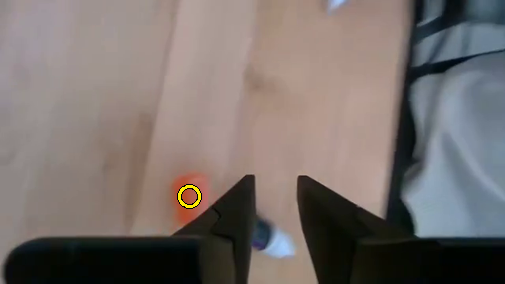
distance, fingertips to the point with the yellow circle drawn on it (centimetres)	5.9
